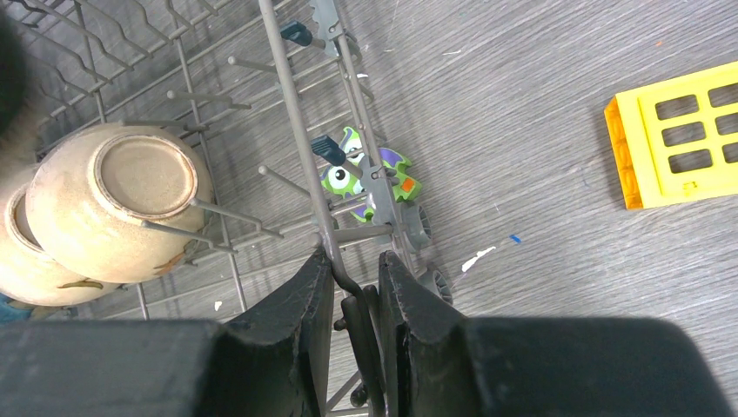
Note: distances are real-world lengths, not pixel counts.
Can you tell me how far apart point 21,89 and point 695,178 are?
0.598 meters

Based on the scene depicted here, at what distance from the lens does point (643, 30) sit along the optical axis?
0.729 ft

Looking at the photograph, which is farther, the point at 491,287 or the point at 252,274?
the point at 252,274

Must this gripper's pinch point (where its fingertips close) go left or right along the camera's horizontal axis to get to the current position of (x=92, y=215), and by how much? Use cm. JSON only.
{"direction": "left", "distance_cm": 15.8}

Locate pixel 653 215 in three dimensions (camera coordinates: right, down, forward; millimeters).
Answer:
(170, 2, 219)

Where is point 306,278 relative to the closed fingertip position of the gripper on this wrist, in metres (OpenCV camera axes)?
(-0.014, 0.001, -0.040)

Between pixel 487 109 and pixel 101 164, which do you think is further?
pixel 487 109

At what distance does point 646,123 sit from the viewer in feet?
0.633

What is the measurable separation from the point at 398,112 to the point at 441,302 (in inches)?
8.27

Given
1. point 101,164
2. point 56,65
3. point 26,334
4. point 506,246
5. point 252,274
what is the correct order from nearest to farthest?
point 26,334
point 101,164
point 506,246
point 252,274
point 56,65

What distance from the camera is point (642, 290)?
8.70 inches

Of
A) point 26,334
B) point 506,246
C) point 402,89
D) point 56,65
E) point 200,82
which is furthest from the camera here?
point 56,65

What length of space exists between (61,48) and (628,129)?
535 mm

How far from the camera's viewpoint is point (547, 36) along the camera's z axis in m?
0.242

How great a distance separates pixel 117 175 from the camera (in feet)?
0.725

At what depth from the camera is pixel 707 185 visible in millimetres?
184

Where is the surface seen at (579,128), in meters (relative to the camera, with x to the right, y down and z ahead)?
(0.135, -0.054, 0.235)

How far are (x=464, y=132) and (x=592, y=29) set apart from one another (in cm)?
9.8

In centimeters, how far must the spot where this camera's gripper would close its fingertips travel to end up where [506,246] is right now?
14.0

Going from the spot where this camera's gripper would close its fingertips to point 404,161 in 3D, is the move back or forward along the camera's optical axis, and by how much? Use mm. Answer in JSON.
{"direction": "forward", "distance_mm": 115}

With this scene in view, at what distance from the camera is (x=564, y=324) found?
35 mm

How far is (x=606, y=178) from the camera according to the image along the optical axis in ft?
0.750

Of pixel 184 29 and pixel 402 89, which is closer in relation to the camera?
pixel 402 89

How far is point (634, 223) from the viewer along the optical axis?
0.223 m

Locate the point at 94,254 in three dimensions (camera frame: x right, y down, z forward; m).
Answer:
(-0.167, 0.025, 0.231)

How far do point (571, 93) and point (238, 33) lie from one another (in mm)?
274

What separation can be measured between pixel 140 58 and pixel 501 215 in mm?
368
